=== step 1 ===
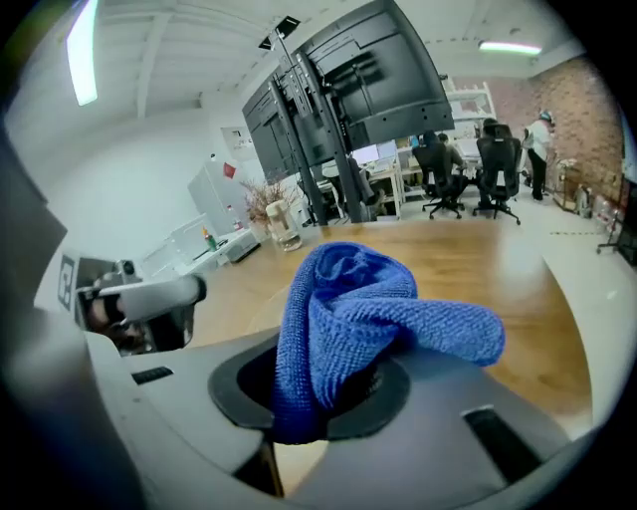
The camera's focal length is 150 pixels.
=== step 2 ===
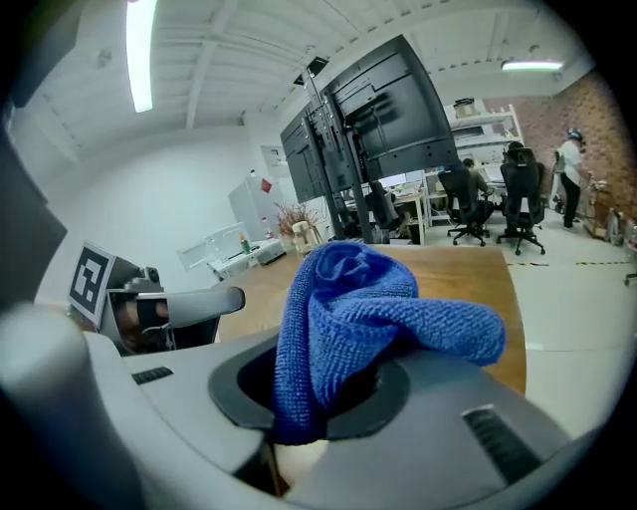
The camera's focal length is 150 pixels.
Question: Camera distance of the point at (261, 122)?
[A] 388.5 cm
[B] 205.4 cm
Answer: B

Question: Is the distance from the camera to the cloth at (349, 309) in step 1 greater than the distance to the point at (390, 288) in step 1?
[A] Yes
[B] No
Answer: B

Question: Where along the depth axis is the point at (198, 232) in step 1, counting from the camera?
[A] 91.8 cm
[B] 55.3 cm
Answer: A

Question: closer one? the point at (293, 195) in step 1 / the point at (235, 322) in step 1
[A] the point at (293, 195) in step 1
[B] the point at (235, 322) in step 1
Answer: B

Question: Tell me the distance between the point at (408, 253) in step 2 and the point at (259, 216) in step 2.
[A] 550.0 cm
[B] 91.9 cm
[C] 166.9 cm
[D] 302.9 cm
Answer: C

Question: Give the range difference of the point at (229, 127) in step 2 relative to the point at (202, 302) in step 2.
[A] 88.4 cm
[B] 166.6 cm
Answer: B

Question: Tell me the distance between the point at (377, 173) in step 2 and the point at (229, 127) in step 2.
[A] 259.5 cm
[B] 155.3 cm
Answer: A

